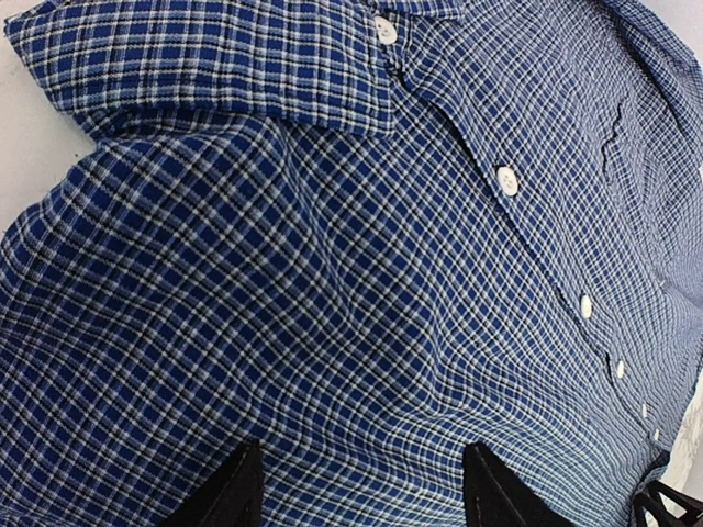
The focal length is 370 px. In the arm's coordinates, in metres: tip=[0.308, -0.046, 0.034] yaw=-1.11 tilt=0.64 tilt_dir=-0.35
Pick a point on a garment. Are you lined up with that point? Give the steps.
Garment: pixel (337, 247)
Going straight down, the gripper lands at: (324, 428)
Error right in the picture ≈ 0.008 m
Error up in the picture ≈ 0.061 m
Picture right, in the arm's axes = (cos(yaw), sin(yaw)) = (cos(-1.11), sin(-1.11)) = (0.445, -0.896)
Picture up, in the arm's axes = (-sin(yaw), cos(yaw)) = (0.896, 0.445)
Move = error right * picture right + error up * picture up = 0.008 * (0.445, -0.896) + 0.061 * (0.896, 0.445) = (0.058, 0.020) m
Goal = tip + move = (0.308, -0.046) + (0.058, 0.020) = (0.366, -0.026) m
Length of the move = sqrt(0.058^2 + 0.020^2) = 0.061 m
Lined up (within 0.02 m)? 0.061 >= 0.02, so no
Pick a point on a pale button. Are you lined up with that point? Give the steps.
Pale button: pixel (506, 175)
Going straight down, the gripper lands at: (324, 428)
Error right in the picture ≈ 0.089 m
Error up in the picture ≈ 0.096 m
Picture right, in the arm's axes = (cos(yaw), sin(yaw)) = (cos(-1.11), sin(-1.11)) = (0.445, -0.896)
Picture up, in the arm's axes = (-sin(yaw), cos(yaw)) = (0.896, 0.445)
Move = error right * picture right + error up * picture up = 0.089 * (0.445, -0.896) + 0.096 * (0.896, 0.445) = (0.126, -0.037) m
Goal = tip + move = (0.308, -0.046) + (0.126, -0.037) = (0.434, -0.083) m
Length of the move = sqrt(0.126^2 + (-0.037)^2) = 0.131 m
Lined up (within 0.02 m)? 0.131 >= 0.02, so no
